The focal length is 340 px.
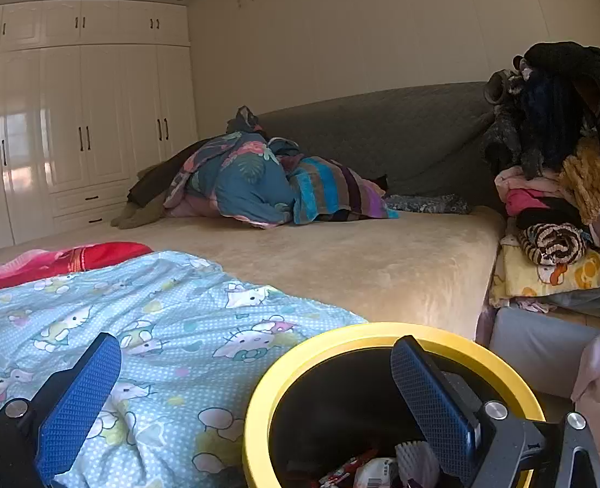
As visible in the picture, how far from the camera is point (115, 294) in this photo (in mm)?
573

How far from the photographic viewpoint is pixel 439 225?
1.078 m

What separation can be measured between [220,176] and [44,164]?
82.63 inches

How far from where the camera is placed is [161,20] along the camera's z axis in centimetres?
269.6

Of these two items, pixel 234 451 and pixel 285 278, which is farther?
pixel 285 278

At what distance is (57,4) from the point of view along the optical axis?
185.3cm

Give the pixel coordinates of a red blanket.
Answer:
(52, 264)

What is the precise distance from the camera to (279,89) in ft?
7.799

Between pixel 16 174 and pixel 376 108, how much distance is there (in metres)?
2.762

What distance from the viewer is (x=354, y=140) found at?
179.9 centimetres

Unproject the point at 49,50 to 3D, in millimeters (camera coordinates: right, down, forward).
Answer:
(-2132, -1744, 1954)

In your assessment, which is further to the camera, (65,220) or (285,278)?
(65,220)

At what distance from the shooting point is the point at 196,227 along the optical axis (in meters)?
1.412

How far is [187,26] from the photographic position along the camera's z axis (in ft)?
9.601

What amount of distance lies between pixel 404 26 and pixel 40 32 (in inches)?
116.36

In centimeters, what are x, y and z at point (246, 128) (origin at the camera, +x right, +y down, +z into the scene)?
(-34.3, -76.8, 211.6)

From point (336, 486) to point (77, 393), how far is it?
438 millimetres

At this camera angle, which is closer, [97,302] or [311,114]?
[97,302]

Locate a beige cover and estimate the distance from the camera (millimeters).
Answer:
(368, 259), 796 millimeters
